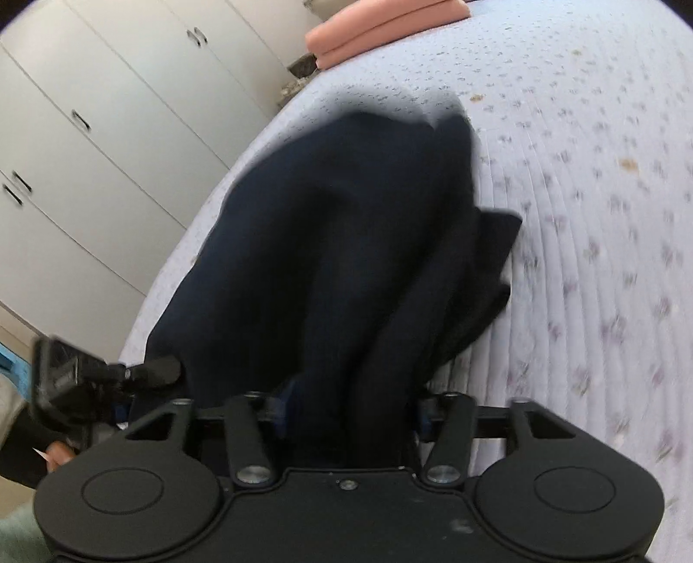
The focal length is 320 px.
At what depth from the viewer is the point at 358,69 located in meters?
0.710

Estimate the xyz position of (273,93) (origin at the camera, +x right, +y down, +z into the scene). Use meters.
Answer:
(-0.469, -1.312, 1.610)

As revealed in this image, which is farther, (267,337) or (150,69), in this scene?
(150,69)

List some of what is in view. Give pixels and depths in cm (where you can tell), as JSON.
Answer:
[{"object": "folded pink cloth", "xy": [381, 30]}, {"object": "floral quilt", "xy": [584, 216], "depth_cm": 16.4}]

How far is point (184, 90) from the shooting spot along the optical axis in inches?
44.66

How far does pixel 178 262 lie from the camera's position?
1.713ft

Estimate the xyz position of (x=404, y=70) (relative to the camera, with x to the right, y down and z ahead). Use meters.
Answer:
(0.110, -0.478, 0.512)

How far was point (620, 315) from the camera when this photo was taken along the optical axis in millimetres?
124

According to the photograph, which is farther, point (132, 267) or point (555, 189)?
point (132, 267)

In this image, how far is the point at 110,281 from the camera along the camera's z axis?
0.986 m

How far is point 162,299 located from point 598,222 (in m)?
0.572

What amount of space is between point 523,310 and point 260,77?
2039 mm

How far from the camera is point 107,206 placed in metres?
0.944

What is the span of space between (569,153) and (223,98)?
1.719 meters

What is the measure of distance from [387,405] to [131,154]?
143.2 centimetres

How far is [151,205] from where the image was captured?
110.8 centimetres

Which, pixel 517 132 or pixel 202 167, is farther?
pixel 202 167

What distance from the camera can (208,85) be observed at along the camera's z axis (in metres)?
1.244
